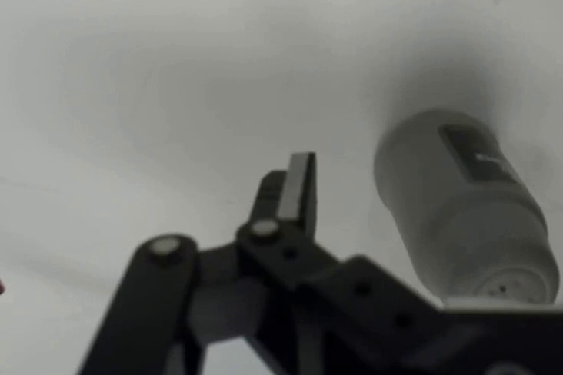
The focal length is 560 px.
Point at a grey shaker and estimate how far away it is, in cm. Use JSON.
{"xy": [461, 220], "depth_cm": 13.5}
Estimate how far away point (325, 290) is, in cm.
9.1
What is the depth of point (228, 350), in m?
0.216
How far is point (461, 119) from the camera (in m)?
0.180
